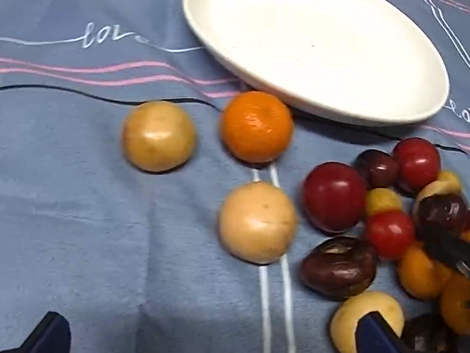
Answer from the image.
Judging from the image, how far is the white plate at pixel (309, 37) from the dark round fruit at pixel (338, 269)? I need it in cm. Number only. 23.8
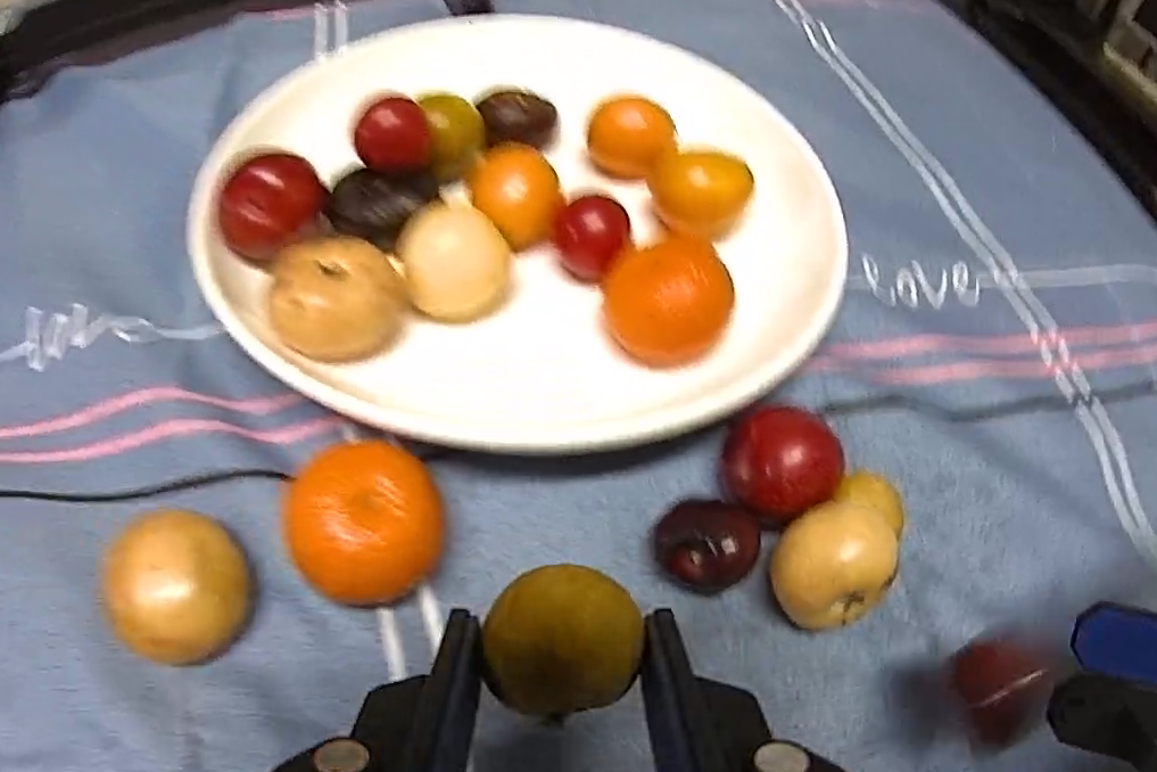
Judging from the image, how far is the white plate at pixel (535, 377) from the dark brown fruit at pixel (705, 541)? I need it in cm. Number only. 8.1
